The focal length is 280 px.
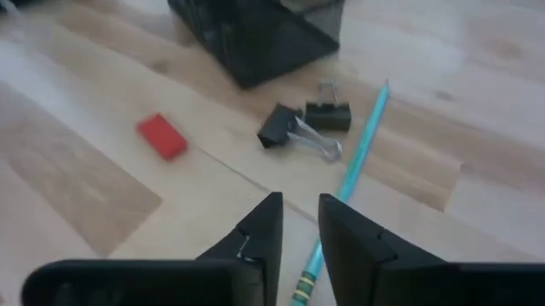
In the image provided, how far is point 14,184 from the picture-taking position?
0.20 metres

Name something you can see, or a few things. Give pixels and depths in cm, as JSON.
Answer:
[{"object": "small red block", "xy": [162, 135], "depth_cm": 20.9}, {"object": "light-green pen", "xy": [366, 136], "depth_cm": 20.0}]

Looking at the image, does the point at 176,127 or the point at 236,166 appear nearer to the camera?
the point at 236,166

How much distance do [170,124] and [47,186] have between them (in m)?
0.09

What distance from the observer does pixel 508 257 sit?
0.14 meters

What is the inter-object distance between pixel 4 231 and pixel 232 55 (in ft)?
0.66

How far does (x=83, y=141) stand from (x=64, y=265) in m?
0.22

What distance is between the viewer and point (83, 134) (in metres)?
0.22

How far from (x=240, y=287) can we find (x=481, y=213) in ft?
0.58

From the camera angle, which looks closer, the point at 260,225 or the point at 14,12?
the point at 260,225

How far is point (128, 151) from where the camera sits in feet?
0.69

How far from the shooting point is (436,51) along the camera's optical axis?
256mm

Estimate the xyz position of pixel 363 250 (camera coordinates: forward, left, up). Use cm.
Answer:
(6.5, -2.1, -2.3)

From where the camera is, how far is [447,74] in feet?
0.78

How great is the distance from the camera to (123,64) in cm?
27.8

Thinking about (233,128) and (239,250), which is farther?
(233,128)

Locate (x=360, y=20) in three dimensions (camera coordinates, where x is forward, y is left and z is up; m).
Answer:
(0.297, -0.093, 0.141)

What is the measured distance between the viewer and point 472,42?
26.1 centimetres
